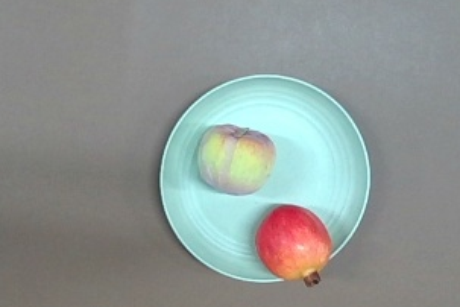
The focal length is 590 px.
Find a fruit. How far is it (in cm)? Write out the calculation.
Location: (234, 155)
Edges: (199, 151), (273, 170)
Apparent size = sqrt((273 - 199)^2 + (170 - 151)^2) = 76 px
Actual size ≈ 7.6 cm
Distance = focal length * actual size / apparent size = 590 * 7.6 / 76 = 59.0 cm
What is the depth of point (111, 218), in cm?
65.8
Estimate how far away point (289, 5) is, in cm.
62.8
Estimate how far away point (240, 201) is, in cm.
64.8
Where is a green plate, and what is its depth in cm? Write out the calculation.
Location: (322, 174)
Edges: (167, 218), (360, 134)
Apparent size = sqrt((360 - 167)^2 + (218 - 134)^2) = 210 px
Actual size ≈ 22.7 cm
Distance = focal length * actual size / apparent size = 590 * 22.7 / 210 = 63.8 cm
